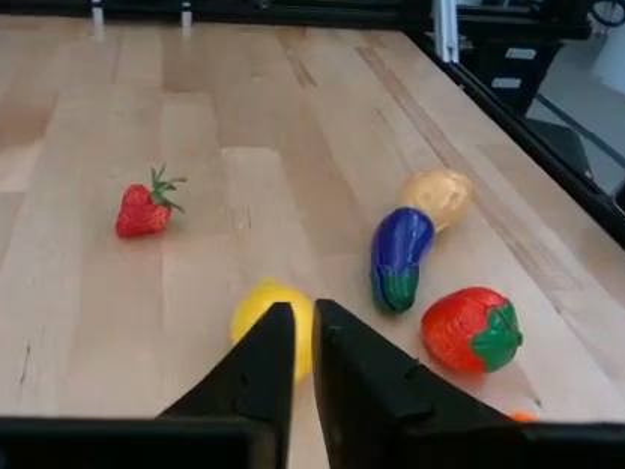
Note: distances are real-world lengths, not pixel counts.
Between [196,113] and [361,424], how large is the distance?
40.4 cm

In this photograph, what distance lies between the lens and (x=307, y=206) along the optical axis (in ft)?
1.153

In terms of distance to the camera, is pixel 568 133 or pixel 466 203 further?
pixel 568 133

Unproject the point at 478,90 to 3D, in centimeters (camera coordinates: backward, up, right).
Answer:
(-55.8, 15.7, 17.9)

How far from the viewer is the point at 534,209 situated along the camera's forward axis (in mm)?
397

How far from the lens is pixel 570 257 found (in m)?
0.357

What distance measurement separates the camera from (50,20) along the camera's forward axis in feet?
1.802

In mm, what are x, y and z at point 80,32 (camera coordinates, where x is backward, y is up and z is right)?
(-535, 234, -269)

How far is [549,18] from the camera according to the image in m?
0.733

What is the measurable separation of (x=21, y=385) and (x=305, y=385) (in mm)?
133

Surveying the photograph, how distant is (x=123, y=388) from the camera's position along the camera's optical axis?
217 millimetres

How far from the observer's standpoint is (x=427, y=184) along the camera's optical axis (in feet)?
1.108

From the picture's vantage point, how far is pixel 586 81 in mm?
3018

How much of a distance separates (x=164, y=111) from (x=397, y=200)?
21.7cm

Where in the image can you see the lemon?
(259,313)

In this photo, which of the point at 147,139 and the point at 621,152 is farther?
the point at 621,152

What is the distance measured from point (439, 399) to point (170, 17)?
637mm

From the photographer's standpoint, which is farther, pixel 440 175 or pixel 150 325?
pixel 440 175
